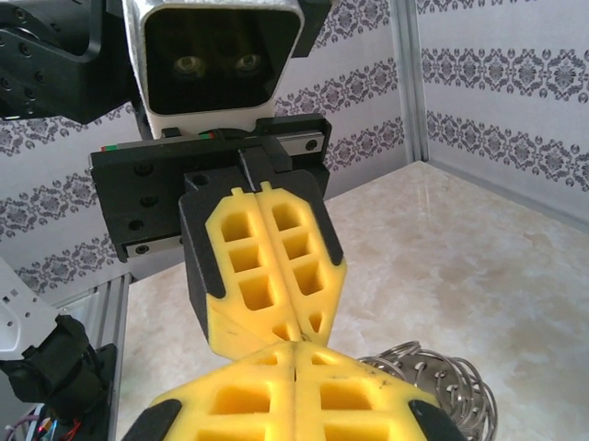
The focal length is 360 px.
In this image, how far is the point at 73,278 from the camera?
74.6 centimetres

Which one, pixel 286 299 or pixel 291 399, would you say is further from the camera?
pixel 286 299

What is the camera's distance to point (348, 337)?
48.6 centimetres

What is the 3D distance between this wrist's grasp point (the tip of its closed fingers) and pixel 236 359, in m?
0.038

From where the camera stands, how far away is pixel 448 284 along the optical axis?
20.31 inches

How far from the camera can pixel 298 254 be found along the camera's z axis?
132 mm

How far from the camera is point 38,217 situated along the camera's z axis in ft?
2.223

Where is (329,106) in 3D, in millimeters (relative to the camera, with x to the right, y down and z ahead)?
(76, -256, 783)

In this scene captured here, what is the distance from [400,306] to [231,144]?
0.429 meters

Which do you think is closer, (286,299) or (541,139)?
(286,299)

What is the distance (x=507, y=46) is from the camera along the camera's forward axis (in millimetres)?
572

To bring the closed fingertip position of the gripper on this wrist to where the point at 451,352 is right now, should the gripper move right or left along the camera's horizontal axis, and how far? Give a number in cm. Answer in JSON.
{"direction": "right", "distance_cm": 18.5}

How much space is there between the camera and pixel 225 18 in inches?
3.81

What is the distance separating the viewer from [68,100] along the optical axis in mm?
187

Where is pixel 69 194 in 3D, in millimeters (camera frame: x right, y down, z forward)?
(-426, -57, 679)

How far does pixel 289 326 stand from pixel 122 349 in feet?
1.884

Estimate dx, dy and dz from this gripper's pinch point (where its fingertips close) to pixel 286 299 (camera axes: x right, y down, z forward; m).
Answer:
(-0.003, -0.011, 0.023)

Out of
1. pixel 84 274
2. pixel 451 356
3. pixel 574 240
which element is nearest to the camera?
pixel 451 356

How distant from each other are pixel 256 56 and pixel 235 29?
13 mm

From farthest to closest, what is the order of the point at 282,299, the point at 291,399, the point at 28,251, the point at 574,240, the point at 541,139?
the point at 28,251
the point at 541,139
the point at 574,240
the point at 282,299
the point at 291,399

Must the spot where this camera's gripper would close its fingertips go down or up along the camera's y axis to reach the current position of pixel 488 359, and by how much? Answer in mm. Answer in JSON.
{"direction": "down", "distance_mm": 119}

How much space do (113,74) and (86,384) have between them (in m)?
0.444

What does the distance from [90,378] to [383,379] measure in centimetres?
53.7

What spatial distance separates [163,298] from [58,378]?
0.823 ft

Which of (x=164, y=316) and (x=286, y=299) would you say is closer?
(x=286, y=299)

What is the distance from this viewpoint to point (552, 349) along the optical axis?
39.6cm

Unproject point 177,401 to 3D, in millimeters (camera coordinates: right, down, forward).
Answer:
(-21, 31, 64)
